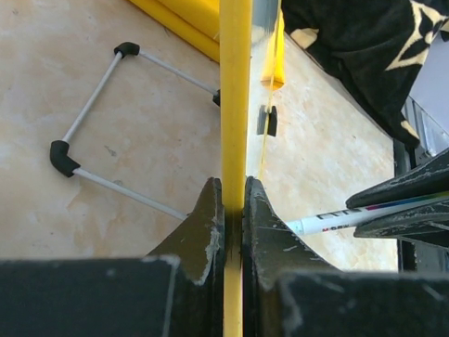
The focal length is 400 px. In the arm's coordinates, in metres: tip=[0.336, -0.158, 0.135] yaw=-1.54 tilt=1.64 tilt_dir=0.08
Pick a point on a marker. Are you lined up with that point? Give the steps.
Marker: pixel (341, 219)
Going straight down, the gripper lands at: (110, 307)
Error right in the image ≈ 0.088 m
Error up in the image ≈ 0.033 m
Image right, in the arm's axes = (cos(yaw), sin(yaw)) = (cos(-1.54), sin(-1.54)) = (0.031, -1.000)
Image up, in the arm's axes = (-sin(yaw), cos(yaw)) = (1.000, 0.031)
Move = error right · image right + error up · image up = 0.088 · (0.031, -1.000) + 0.033 · (1.000, 0.031) = (0.036, -0.087) m
Target = tip + move = (0.336, -0.158) + (0.036, -0.087) = (0.372, -0.245) m
Length of the move = √(0.036² + (-0.087)²) = 0.094 m
Lined up (within 0.02 m)? 0.094 ≥ 0.02, so no
